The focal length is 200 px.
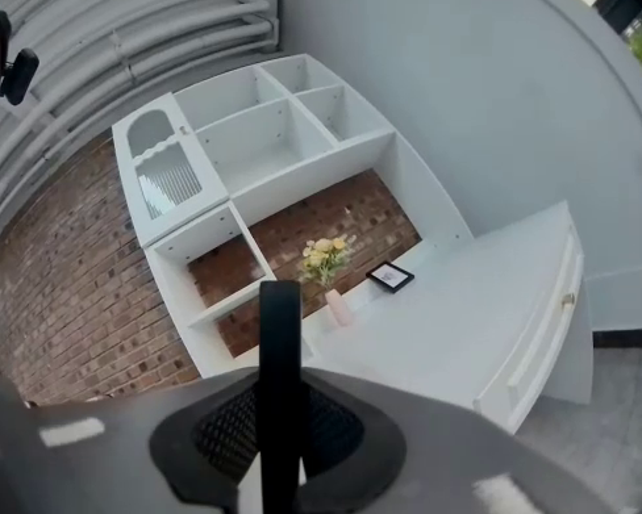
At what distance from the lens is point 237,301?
20.48 inches

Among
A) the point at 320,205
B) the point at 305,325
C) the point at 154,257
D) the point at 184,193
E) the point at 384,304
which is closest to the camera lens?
the point at 154,257

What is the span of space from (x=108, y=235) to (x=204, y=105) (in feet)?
2.58

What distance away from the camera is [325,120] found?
89.1cm

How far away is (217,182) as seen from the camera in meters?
0.50

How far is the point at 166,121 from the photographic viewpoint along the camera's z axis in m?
0.52

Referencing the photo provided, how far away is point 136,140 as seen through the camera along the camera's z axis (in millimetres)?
476

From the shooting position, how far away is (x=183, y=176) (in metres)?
0.48

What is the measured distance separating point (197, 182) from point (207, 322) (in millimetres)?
442

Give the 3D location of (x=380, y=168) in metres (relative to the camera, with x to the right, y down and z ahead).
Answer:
(0.285, -0.407, 0.894)

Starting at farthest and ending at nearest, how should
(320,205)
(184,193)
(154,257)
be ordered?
(320,205)
(184,193)
(154,257)

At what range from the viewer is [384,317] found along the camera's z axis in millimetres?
524

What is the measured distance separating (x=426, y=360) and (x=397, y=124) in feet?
3.62

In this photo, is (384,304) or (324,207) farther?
(324,207)

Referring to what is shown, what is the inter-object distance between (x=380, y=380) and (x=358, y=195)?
85.7cm

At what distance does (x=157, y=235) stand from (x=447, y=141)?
1.18 meters

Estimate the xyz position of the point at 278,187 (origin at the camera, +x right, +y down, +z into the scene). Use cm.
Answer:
(-13.3, -22.8, 61.6)

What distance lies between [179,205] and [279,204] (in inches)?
14.47

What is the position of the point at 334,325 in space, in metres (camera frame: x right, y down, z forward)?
(0.054, 0.244, 0.695)

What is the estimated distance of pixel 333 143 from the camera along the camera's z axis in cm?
63.4

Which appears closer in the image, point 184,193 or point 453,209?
point 184,193

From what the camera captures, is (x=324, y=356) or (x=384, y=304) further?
(x=384, y=304)

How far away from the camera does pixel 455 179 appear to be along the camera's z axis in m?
0.86
